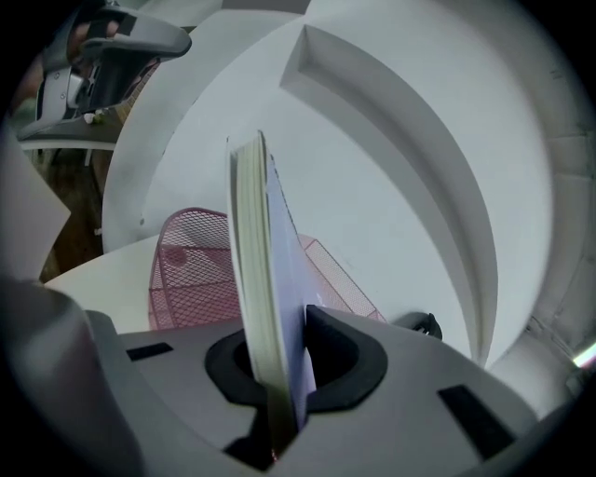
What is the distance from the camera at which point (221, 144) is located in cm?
37.7

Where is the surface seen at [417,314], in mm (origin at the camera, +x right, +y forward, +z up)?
(569, 505, -374)

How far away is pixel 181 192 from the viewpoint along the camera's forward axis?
1.234ft

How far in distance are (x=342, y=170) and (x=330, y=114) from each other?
188 mm

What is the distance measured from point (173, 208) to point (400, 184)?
771 millimetres

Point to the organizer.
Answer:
(191,271)

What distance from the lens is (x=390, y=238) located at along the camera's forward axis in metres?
0.430

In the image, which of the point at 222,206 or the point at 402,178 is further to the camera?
the point at 222,206

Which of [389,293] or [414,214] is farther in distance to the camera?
[389,293]

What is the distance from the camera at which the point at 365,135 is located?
0.354m

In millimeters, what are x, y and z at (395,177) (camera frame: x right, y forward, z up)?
(306, 377, 188)

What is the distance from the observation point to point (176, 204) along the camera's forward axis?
391 millimetres

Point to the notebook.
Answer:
(269,279)

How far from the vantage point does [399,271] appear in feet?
1.501

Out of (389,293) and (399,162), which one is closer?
(399,162)

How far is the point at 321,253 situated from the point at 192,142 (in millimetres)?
465

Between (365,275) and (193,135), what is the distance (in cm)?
68.7

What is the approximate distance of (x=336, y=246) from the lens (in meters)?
0.456

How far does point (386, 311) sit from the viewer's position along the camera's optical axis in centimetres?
51.1
